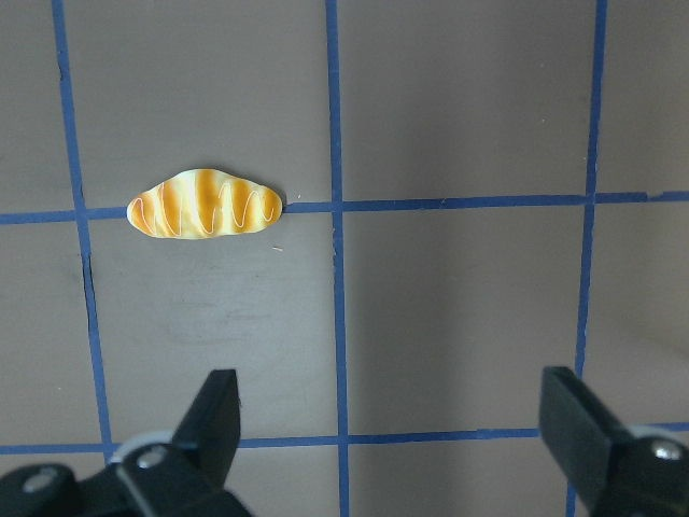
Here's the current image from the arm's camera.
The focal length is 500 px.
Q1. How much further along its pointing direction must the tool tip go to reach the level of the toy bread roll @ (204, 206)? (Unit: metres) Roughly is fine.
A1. The toy bread roll @ (204, 206) is 0.29m ahead.

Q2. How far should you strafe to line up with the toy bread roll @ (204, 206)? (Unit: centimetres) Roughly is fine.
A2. Approximately 15cm to the left.

